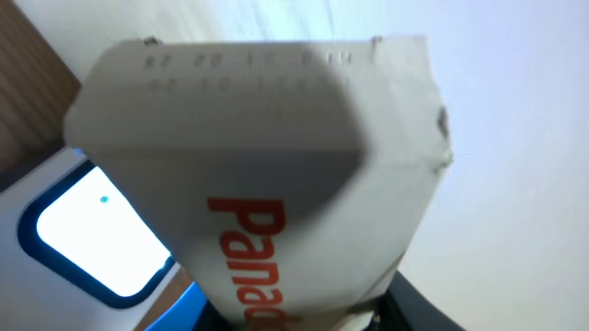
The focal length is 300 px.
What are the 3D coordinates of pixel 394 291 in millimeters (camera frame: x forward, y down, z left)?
(65, 28, -22)

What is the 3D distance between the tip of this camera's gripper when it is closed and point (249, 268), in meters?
0.038

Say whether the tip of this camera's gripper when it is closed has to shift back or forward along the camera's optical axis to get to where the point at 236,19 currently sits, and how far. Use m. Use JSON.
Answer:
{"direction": "forward", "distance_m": 0.071}

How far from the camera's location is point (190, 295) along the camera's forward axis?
66 millimetres

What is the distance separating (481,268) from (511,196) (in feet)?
0.288

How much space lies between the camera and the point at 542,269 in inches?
9.85

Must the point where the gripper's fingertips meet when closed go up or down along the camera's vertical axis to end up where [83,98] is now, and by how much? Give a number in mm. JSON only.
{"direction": "up", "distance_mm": 45}

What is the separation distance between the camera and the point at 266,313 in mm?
72

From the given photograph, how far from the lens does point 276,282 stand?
63mm

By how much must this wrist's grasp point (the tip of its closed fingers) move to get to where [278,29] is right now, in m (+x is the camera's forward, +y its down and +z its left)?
(0.071, -0.110, 0.007)

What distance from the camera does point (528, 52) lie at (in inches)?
6.05

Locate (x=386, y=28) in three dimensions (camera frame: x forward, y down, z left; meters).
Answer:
(0.157, -0.072, -0.050)

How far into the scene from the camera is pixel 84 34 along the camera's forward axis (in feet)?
0.627

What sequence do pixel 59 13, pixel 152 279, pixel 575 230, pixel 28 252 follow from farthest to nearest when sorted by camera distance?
pixel 575 230 > pixel 59 13 > pixel 152 279 > pixel 28 252

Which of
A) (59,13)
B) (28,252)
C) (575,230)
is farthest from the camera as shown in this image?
(575,230)

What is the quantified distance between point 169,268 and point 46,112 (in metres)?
0.132

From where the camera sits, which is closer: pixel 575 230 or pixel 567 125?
pixel 567 125

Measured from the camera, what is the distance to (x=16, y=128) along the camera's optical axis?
0.575ft

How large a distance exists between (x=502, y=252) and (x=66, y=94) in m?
0.355

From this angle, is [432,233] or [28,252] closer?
[28,252]

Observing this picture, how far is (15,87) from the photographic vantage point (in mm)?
178

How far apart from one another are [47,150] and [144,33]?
95 millimetres

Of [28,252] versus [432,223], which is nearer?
[28,252]

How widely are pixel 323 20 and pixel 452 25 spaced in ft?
0.216

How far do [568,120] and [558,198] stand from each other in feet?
0.209

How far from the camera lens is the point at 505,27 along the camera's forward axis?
0.486ft

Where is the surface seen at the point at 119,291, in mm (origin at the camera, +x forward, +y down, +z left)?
(142, 61, 83)
